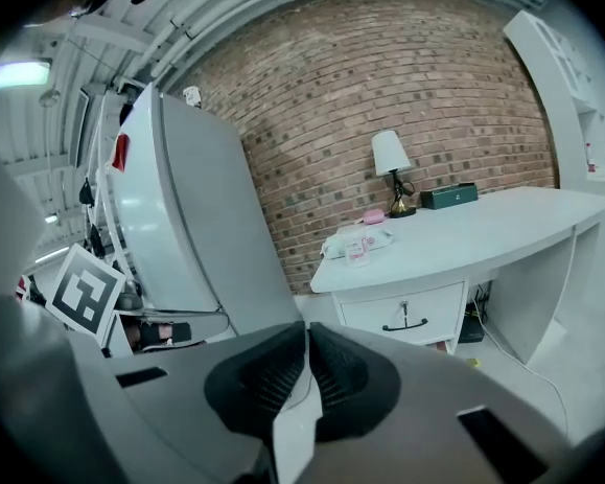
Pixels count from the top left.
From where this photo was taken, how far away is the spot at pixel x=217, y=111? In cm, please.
Its depth is about 89.0 centimeters.
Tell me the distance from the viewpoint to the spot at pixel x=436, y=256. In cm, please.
I'd estimate 26.6 centimeters.
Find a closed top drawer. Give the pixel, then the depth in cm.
x=404, y=324, 34.4 centimeters
